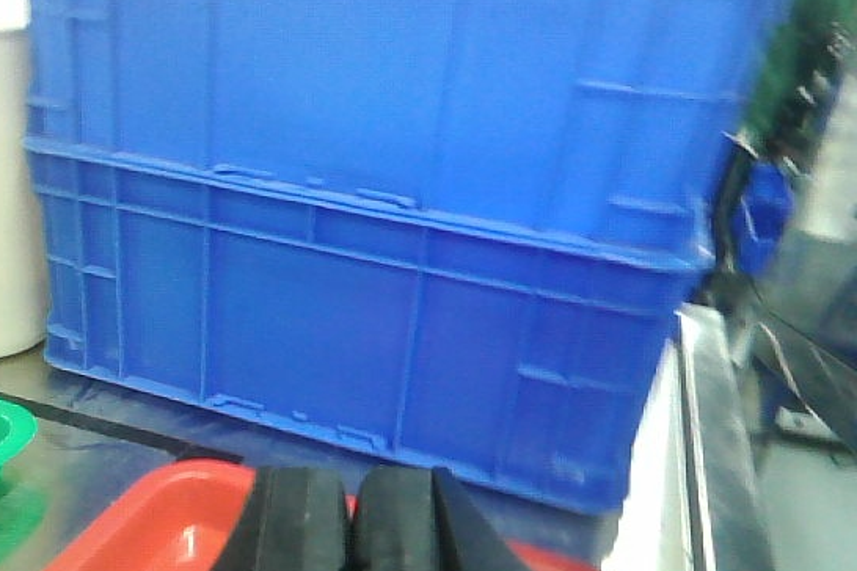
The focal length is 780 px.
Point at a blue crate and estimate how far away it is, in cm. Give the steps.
Pixel: (352, 323)
Edge pixels: (52, 285), (650, 378)
Apparent size = sqrt((650 - 52)^2 + (378 - 285)^2) = 605 px
Real size: about 39.2 cm
Depth = focal length * real size / apparent size = 780 * 39.2 / 605 = 50.5 cm
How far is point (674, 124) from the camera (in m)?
0.375
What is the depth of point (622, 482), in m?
0.454
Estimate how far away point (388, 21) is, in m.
0.400
